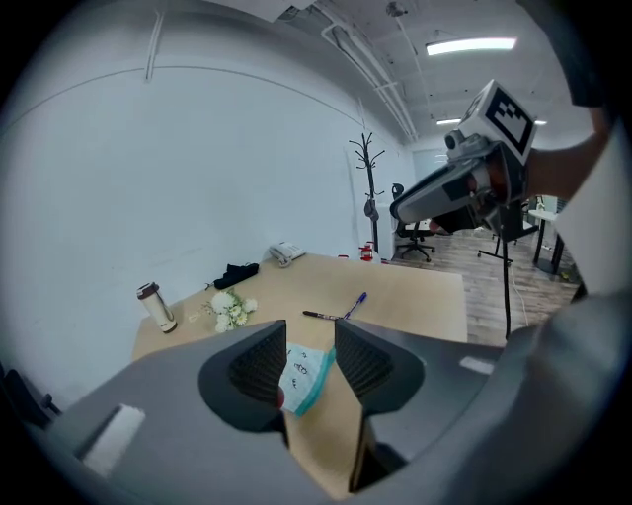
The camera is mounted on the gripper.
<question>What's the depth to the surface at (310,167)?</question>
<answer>Its depth is about 1193 millimeters.</answer>
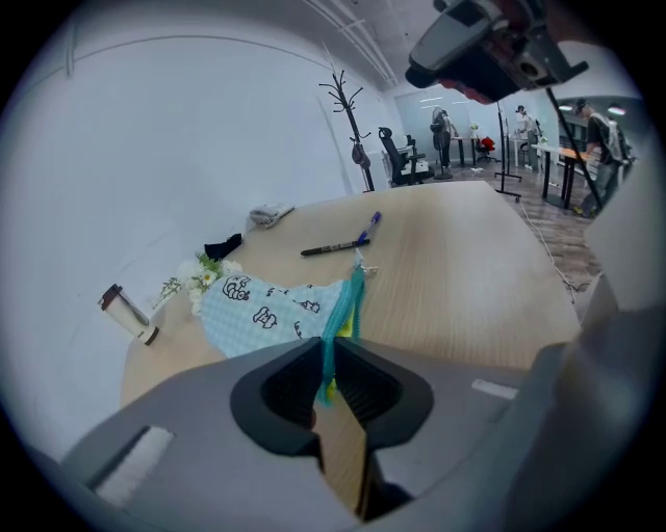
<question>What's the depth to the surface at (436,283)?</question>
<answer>Its depth is about 165 millimeters.</answer>
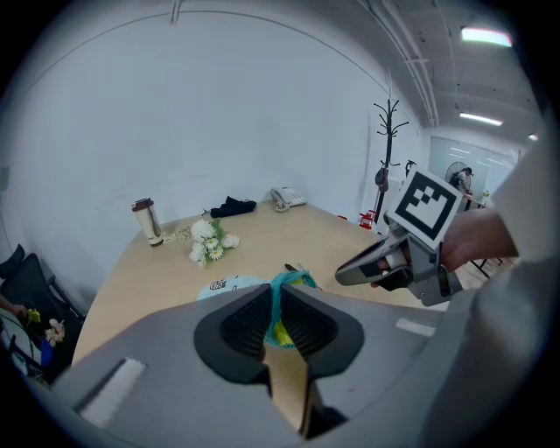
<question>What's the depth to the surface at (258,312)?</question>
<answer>Its depth is about 86 millimeters.</answer>
